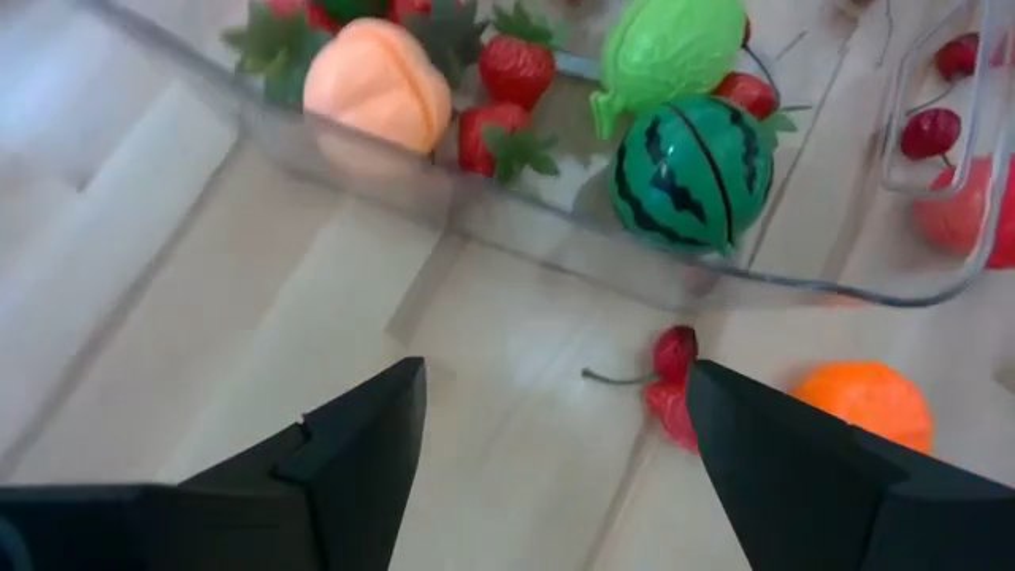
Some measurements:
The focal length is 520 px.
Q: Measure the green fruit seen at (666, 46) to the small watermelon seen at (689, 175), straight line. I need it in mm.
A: 64
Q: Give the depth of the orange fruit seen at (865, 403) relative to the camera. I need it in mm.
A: 202
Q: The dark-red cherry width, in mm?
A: 19
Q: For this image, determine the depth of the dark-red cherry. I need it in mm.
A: 214
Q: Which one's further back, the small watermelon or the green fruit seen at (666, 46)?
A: green fruit
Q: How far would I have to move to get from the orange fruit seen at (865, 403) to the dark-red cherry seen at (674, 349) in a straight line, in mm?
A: 76
